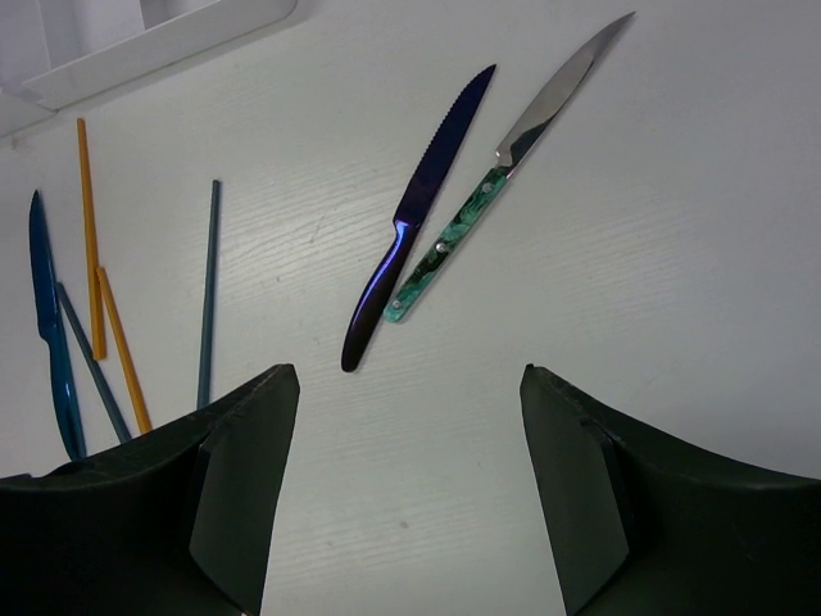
### Please say whether the orange chopstick at (135, 392) lies to the right of the robot's hand. Write 1 for yes and 0 for no.
0

### Please say whether the blue knife at (49, 321) lies to the right of the robot's hand. Write 1 for yes and 0 for no.
0

### Please say whether the teal-handled knife at (566, 82) lies to the right of the robot's hand. Write 1 for yes and 0 for no.
1

